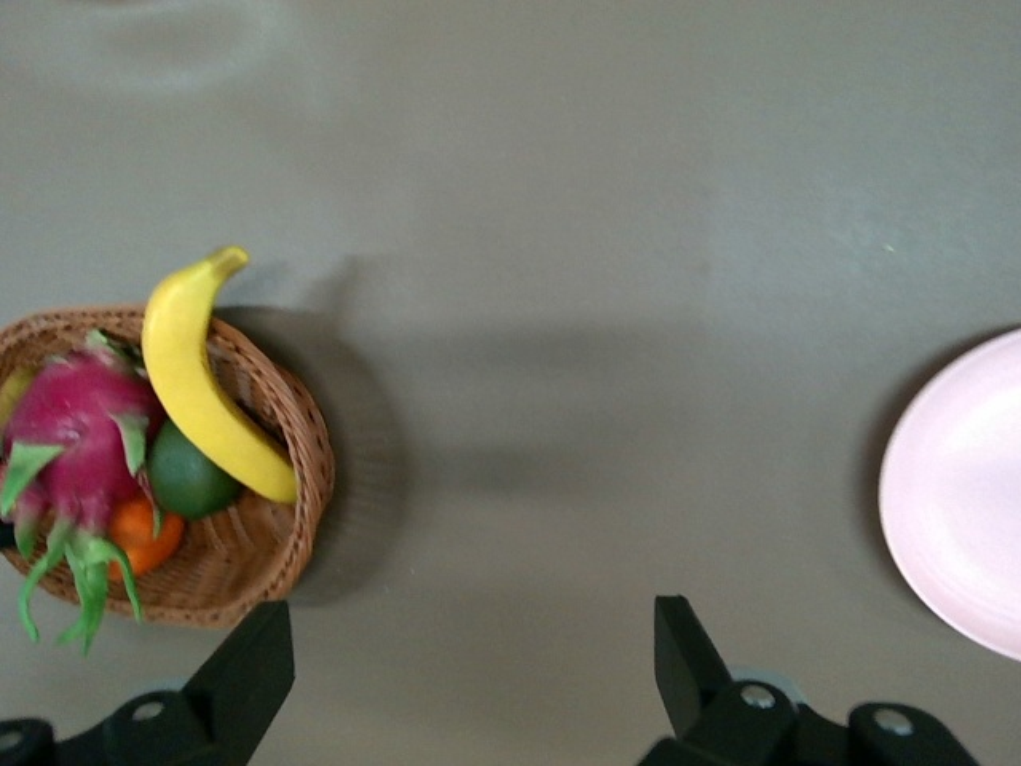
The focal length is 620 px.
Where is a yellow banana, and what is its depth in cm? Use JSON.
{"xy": [217, 426], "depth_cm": 41.2}
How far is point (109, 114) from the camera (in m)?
0.494
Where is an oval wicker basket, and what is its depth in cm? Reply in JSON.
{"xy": [243, 557], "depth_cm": 49.9}
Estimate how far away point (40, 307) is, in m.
0.544
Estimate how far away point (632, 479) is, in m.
0.420
